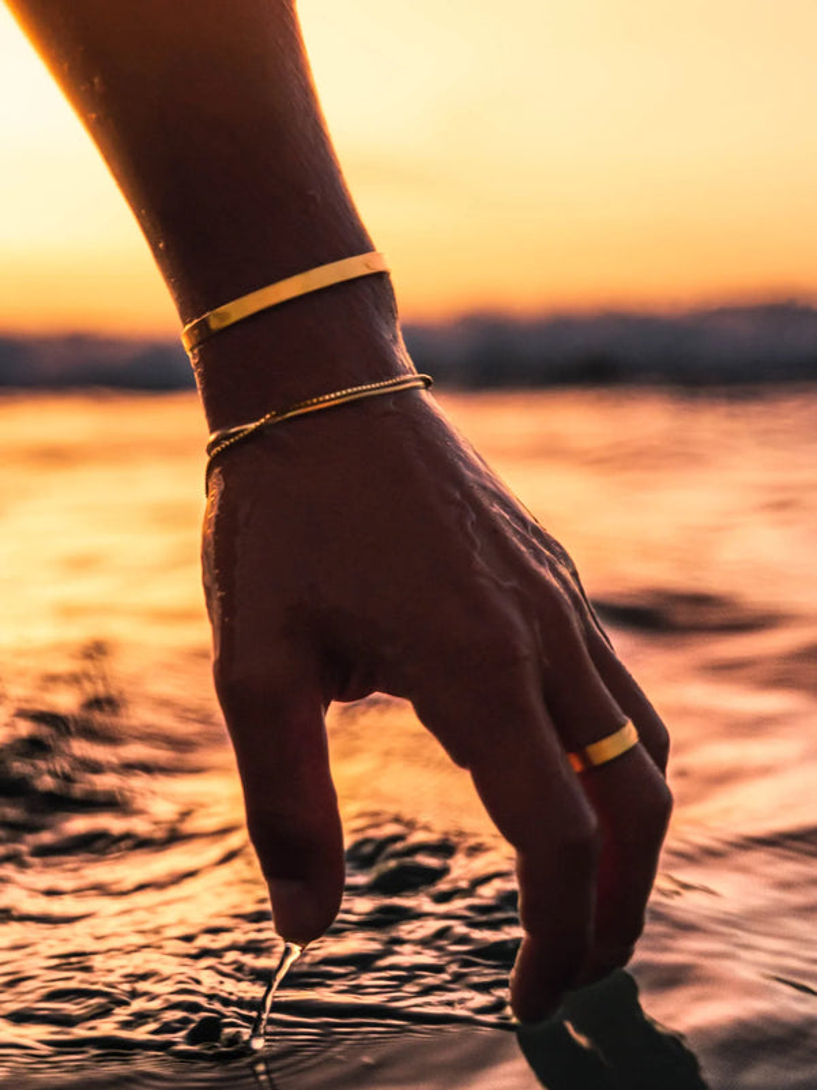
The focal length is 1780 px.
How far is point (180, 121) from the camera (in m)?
0.456
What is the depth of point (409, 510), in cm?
44.7
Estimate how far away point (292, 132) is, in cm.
46.7
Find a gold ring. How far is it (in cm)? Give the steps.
Position in the image: (605, 748)
Opposite edges: (572, 766), (637, 732)
Apparent size = sqrt((637 - 572)**2 + (766 - 732)**2) = 73 px
Physical size ~ 1.9 cm
Depth = focal length * physical size / apparent size = 1780 * 1.9 / 73 = 46.3 cm
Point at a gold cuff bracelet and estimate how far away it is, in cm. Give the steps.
Position in the image: (279, 296)
Opposite edges: (181, 334), (383, 255)
Apparent size = sqrt((383 - 181)**2 + (334 - 255)**2) = 217 px
Physical size ~ 5.7 cm
Depth = focal length * physical size / apparent size = 1780 * 5.7 / 217 = 46.8 cm
